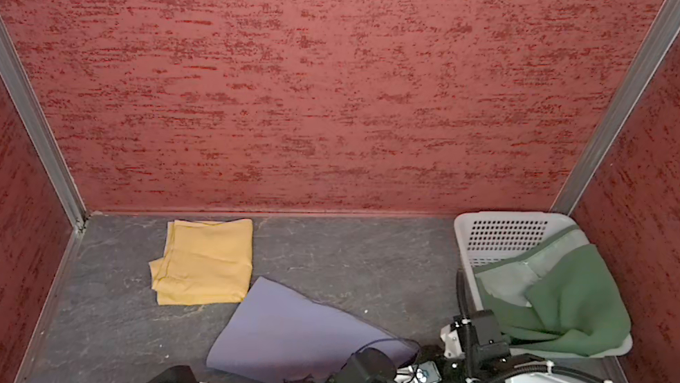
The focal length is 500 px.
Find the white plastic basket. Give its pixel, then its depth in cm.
(481, 237), 114.4 cm
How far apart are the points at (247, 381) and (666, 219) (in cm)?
83.6
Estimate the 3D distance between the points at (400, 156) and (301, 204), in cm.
27.6
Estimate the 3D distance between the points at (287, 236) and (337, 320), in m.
0.278
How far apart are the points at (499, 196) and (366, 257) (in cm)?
38.1
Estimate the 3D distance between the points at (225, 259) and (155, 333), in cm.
22.6
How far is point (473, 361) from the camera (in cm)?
74.2
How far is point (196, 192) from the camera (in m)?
1.236
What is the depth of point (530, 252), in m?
1.155
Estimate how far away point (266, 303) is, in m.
1.064
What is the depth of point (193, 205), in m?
1.270
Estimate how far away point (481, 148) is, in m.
1.128
